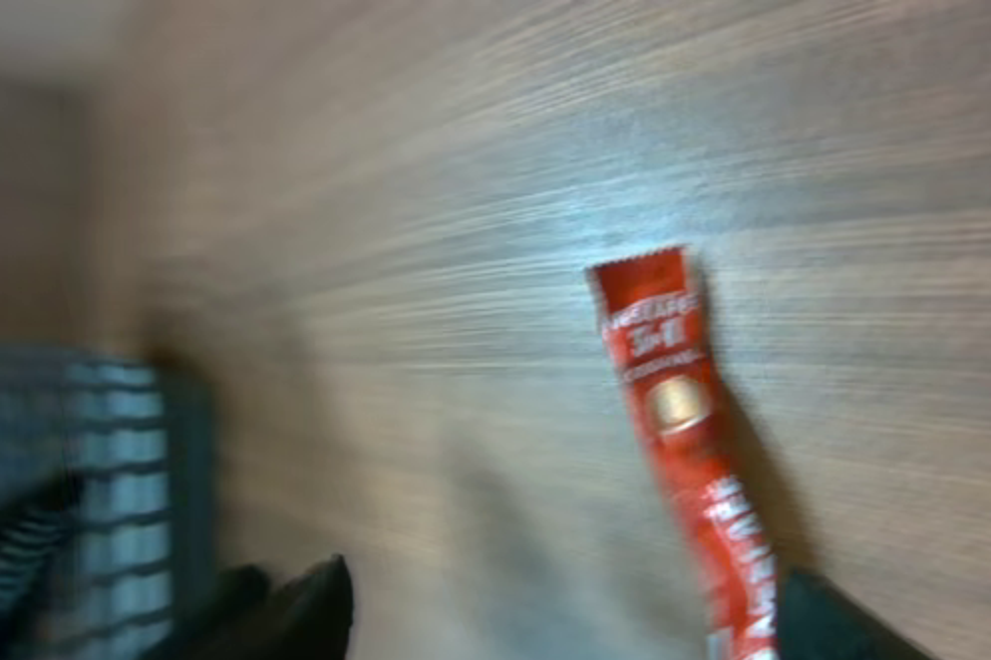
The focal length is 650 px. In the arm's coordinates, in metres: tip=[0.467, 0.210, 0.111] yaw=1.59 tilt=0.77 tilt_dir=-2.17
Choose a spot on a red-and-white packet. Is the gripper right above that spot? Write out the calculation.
Red-and-white packet: pixel (647, 298)
Going straight down, the gripper lands at: (821, 473)
Gap right in the image ≈ -0.050 m
Gap up in the image ≈ 0.053 m
Image right, in the arm's axes = (cos(yaw), sin(yaw)) = (cos(1.59), sin(1.59)) = (-0.019, 1.000)
Image up, in the arm's axes = (-sin(yaw), cos(yaw)) = (-1.000, -0.019)
Move = gap right × image right + gap up × image up = -0.050 × (-0.019, 1.000) + 0.053 × (-1.000, -0.019) = (-0.052, -0.051) m
Goal = tip + move = (0.467, 0.210) + (-0.052, -0.051) = (0.415, 0.159) m
Length of the move = √((-0.052)² + (-0.051)²) = 0.073 m
Lined up (within 0.02 m)? 0.073 ≥ 0.02, so no
